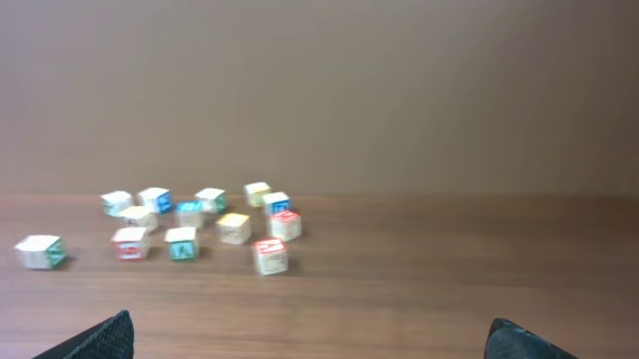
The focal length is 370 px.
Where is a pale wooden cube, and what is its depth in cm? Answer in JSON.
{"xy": [41, 251], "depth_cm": 43.5}
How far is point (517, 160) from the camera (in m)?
0.60
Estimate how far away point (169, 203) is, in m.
0.59
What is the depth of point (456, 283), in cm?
41.2
